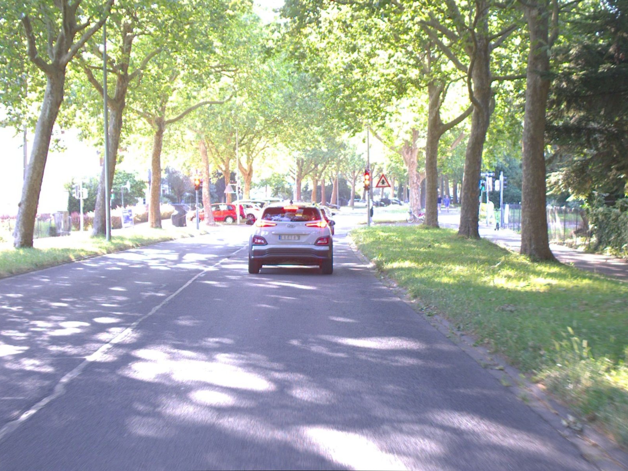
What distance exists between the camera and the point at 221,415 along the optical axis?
945 centimetres

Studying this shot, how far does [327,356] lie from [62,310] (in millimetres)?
6457

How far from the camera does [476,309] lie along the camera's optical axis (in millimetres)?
17063

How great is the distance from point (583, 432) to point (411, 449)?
1283 millimetres

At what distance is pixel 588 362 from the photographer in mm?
10979

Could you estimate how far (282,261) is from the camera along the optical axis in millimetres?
28515

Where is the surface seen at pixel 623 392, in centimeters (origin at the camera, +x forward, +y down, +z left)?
(947, 109, -217)

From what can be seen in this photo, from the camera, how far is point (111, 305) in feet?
62.3

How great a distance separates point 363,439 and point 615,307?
8.46 m

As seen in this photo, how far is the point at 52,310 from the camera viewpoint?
18.3 m

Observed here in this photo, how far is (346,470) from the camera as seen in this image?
7.59m

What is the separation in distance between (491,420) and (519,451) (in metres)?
1.05

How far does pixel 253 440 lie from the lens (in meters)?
8.49

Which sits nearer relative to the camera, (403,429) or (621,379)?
(403,429)

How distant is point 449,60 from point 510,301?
37388 millimetres

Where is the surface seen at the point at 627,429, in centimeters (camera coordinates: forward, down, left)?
(835, 119, -194)

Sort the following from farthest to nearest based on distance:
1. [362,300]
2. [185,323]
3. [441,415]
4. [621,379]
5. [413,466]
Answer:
[362,300], [185,323], [621,379], [441,415], [413,466]

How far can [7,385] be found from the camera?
10.9 meters

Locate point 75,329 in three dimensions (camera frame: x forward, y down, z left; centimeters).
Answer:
(1574, 109, 280)

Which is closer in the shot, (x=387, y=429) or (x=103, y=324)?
(x=387, y=429)

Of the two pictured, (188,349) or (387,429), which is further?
(188,349)

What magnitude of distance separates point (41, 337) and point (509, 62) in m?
34.9

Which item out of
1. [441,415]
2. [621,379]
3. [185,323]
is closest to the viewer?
[441,415]
